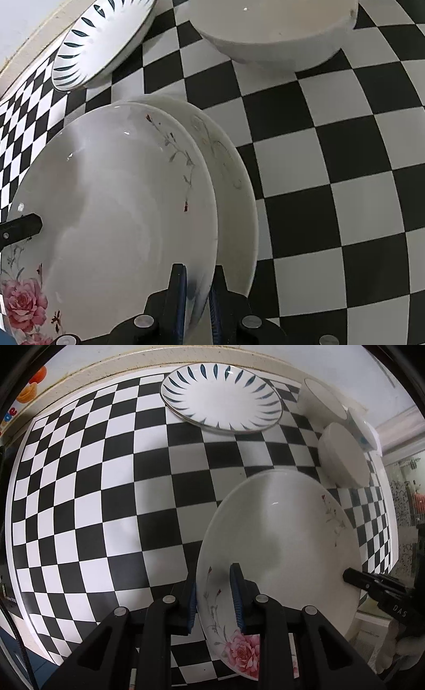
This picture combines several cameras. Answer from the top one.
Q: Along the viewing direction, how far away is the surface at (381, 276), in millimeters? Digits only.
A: 114
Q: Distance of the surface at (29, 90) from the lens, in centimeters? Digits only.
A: 35.7
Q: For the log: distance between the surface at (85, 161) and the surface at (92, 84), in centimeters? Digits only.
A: 13.4
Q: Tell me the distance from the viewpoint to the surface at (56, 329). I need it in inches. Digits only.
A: 5.5
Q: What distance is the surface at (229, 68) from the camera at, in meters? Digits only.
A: 0.187
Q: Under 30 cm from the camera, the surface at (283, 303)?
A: Yes.
